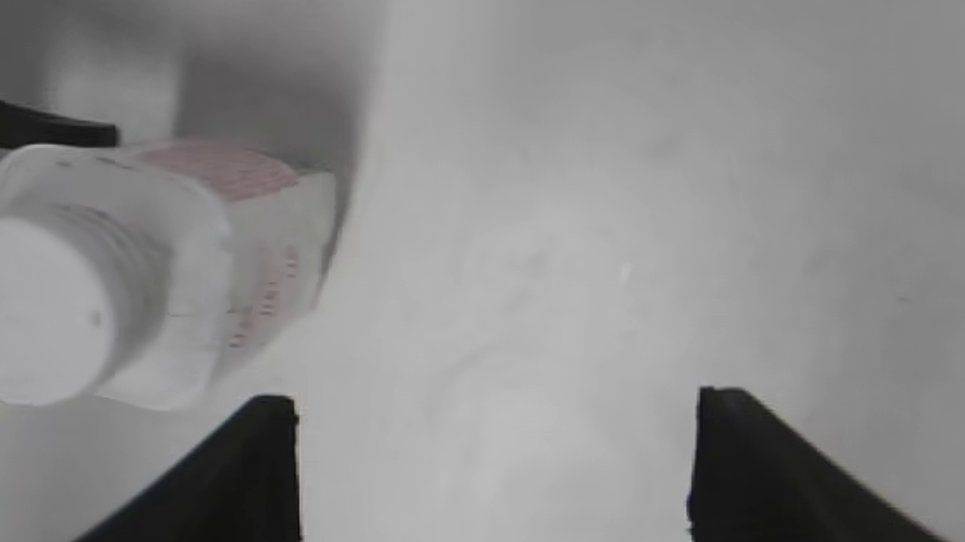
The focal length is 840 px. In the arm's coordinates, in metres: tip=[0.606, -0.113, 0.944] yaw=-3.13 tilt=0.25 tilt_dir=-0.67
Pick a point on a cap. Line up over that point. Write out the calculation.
Cap: at (28, 305)
Going straight down, the gripper lands at: (579, 230)
Gap right in the image: about -0.098 m
Gap up in the image: about 0.007 m (measured in the arm's xy plane; from this camera angle, the point appears below the landing spot)
Image right, in the arm's axes = (cos(yaw), sin(yaw)) = (cos(-3.13), sin(-3.13)) = (-1.000, -0.012)
Image up, in the arm's axes = (-sin(yaw), cos(yaw)) = (0.012, -1.000)
Move = gap right * image right + gap up * image up = -0.098 * (-1.000, -0.012) + 0.007 * (0.012, -1.000) = (0.098, -0.006) m
Target = tip + move = (0.606, -0.113) + (0.098, -0.006) = (0.704, -0.119) m
Distance to move = sqrt(0.098^2 + (-0.006)^2) = 0.098 m
Lined up already (within 0.02 m)? 0.098 >= 0.02, so no
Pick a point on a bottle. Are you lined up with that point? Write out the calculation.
Bottle: at (210, 301)
Going straight down, the gripper lands at: (579, 230)
Gap right in the image: about -0.078 m
Gap up in the image: about 0.000 m
Image right, in the arm's axes = (cos(yaw), sin(yaw)) = (cos(-3.13), sin(-3.13)) = (-1.000, -0.012)
Image up, in the arm's axes = (-sin(yaw), cos(yaw)) = (0.012, -1.000)
Move = gap right * image right + gap up * image up = -0.078 * (-1.000, -0.012) + 0.000 * (0.012, -1.000) = (0.078, 0.001) m
Target = tip + move = (0.606, -0.113) + (0.078, 0.001) = (0.684, -0.112) m
Distance to move = sqrt(0.078^2 + 0.001^2) = 0.078 m
Lined up (within 0.02 m)? 0.078 >= 0.02, so no
